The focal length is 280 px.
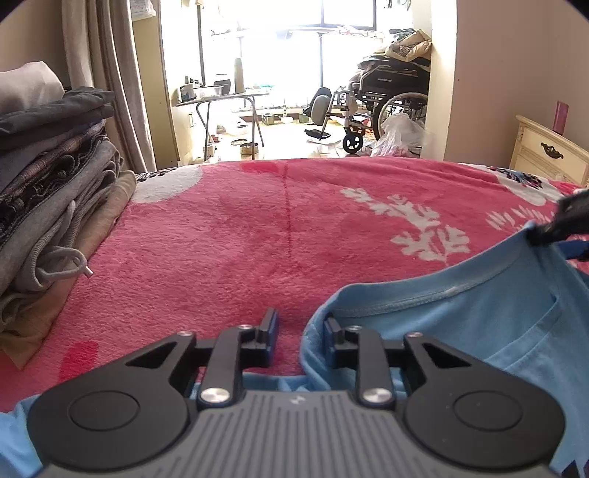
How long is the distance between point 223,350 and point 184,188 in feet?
0.873

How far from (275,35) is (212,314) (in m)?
3.088

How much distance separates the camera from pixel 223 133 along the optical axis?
7.769 ft

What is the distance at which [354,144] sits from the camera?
184.4 centimetres

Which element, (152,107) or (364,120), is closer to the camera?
(152,107)

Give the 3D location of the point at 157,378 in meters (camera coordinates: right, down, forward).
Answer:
(-0.037, 0.034, 0.062)

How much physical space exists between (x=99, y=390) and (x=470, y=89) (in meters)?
1.593

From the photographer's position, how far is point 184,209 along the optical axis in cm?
26.5

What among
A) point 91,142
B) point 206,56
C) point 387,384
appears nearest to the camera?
point 387,384

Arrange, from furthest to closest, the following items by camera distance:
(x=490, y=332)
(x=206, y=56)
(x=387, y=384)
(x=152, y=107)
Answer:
(x=206, y=56), (x=152, y=107), (x=490, y=332), (x=387, y=384)

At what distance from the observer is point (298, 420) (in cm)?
5.3

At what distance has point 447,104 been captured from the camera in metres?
1.131

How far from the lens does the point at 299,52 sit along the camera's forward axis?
236.0 cm

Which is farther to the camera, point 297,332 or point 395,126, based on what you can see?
point 395,126

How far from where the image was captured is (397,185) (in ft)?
0.966

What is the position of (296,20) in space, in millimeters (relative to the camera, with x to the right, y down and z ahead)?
(5, -2461, 2164)

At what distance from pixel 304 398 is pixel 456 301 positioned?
149mm

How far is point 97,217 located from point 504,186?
1.695 feet

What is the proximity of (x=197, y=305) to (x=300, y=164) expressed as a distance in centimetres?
23.4

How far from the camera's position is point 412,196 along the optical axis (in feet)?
0.899

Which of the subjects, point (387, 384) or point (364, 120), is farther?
point (364, 120)

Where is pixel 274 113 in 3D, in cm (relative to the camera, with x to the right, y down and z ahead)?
(-23.4, -147.6, 267.3)

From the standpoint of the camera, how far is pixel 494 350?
0.426ft
